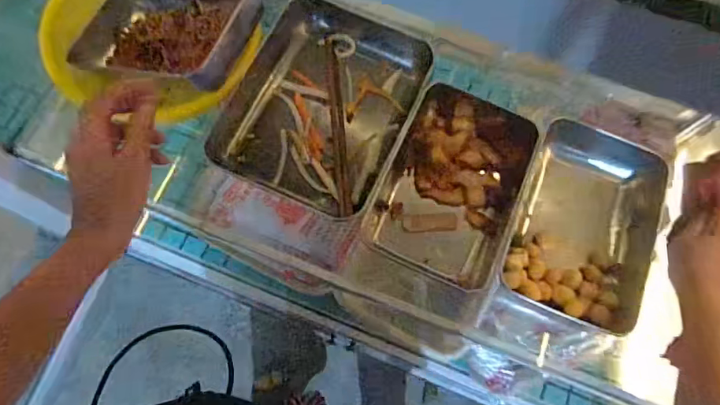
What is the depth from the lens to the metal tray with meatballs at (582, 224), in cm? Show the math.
Edges: (612, 134), (565, 320)
Actual span parallel to the image plane ~ 21.8 cm
Apparent span = sqrt((612 - 565)**2 + (320 - 134)**2) = 192 px
Focal length ~ 490 px
Depth = focal length * actual span / apparent span = 490 * 21.8 / 192 = 55.6 cm
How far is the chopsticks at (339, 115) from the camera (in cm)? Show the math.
Edges: (334, 37), (344, 216)
Actual span parallel to the image plane ~ 22.0 cm
Apparent span = sqrt((344 - 334)**2 + (216 - 37)**2) = 179 px
Depth = focal length * actual span / apparent span = 490 * 22.0 / 179 = 60.2 cm
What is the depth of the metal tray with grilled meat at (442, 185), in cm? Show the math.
Edges: (490, 102), (419, 268)
Actual span parallel to the image plane ~ 21.1 cm
Apparent span = sqrt((490 - 419)**2 + (268 - 102)**2) = 181 px
Depth = focal length * actual span / apparent span = 490 * 21.1 / 181 = 57.1 cm
